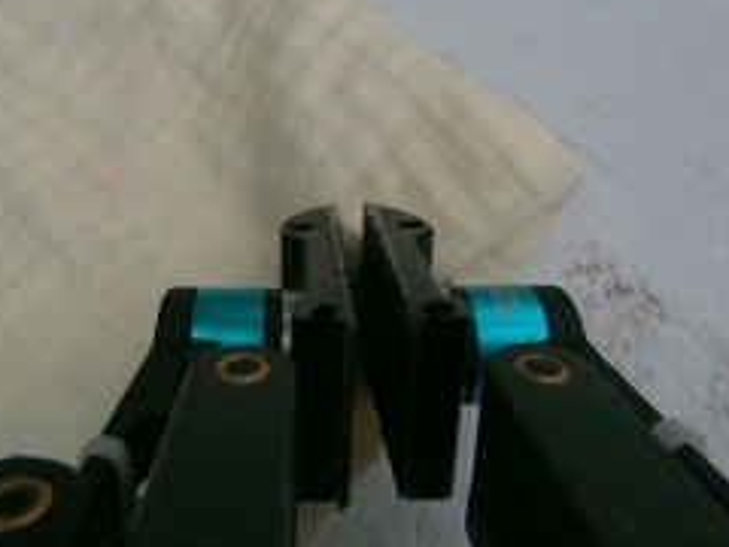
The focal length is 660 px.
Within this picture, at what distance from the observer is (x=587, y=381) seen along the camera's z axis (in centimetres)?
6.9

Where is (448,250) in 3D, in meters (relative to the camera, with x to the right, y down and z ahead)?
(0.012, -0.004, 0.104)

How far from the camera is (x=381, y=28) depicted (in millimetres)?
130

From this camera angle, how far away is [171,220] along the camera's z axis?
12.1 cm

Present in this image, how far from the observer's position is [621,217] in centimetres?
12.9

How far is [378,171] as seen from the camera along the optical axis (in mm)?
108

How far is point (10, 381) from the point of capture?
0.10 metres

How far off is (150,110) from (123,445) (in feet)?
0.28

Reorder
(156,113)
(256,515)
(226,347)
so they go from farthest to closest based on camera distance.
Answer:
(156,113) → (226,347) → (256,515)

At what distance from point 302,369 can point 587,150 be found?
0.09 metres

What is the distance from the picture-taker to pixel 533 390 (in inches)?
2.65

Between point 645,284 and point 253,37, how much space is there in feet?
0.29

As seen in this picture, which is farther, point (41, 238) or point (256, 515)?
point (41, 238)

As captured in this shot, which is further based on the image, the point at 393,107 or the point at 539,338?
the point at 393,107

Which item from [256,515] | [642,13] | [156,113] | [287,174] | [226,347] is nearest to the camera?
[256,515]

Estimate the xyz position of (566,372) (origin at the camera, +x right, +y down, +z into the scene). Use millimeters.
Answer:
(20, 10, 71)

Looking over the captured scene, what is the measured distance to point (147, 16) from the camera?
141 mm

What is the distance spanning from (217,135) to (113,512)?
0.08m

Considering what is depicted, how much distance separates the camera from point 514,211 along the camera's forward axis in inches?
4.30

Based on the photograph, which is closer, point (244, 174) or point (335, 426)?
point (335, 426)

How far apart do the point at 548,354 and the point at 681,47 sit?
108mm

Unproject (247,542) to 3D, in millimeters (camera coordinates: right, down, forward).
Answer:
(-8, 19, 46)

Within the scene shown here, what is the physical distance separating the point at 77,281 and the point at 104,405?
0.96 inches
